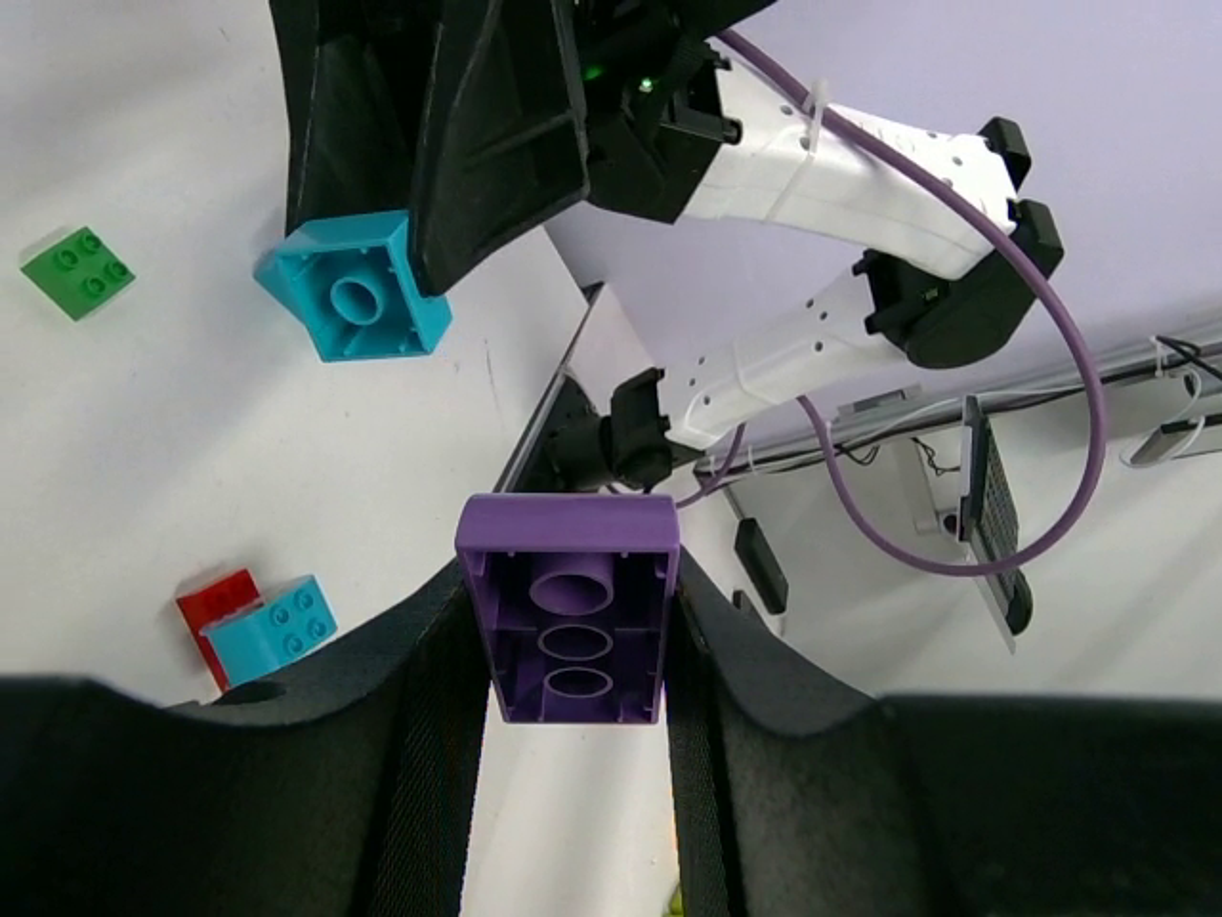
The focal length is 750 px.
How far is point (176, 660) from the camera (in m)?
0.37
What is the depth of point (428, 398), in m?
0.59
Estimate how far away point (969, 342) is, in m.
0.47
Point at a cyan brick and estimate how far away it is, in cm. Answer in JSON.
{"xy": [359, 289], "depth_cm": 18.9}
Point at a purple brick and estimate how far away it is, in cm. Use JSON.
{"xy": [569, 608], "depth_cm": 11.6}
